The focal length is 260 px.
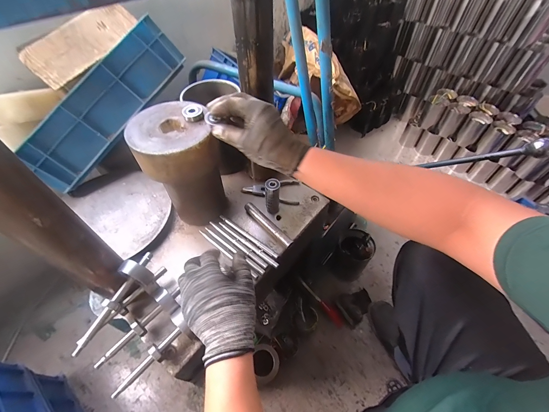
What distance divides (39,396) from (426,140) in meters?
1.717

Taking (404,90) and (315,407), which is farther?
(404,90)

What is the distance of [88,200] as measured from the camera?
0.597m

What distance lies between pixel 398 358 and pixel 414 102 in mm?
1358

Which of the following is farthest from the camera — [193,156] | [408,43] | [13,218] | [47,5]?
[408,43]

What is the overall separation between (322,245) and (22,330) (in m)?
1.029

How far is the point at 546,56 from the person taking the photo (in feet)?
3.563

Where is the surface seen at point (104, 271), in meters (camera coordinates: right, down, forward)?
(-0.270, 0.105, 0.414)

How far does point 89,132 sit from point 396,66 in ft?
4.992

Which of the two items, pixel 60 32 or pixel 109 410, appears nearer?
pixel 60 32

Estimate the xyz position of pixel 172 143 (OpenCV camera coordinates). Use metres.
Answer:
(-0.163, -0.100, 0.415)

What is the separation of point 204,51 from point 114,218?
2.530ft

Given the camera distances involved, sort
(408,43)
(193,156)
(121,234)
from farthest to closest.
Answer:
(408,43)
(121,234)
(193,156)

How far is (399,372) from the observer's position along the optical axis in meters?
0.775

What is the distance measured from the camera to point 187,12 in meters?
0.918

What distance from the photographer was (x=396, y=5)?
1.245 m

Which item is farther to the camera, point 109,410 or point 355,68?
point 355,68

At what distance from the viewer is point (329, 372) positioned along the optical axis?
30.65 inches

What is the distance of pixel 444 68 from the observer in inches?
51.05

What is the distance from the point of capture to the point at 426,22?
1.306 metres

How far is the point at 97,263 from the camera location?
0.393 metres

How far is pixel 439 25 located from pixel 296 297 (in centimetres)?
140.4

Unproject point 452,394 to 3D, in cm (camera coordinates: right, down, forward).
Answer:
(22.4, 23.7, 32.7)
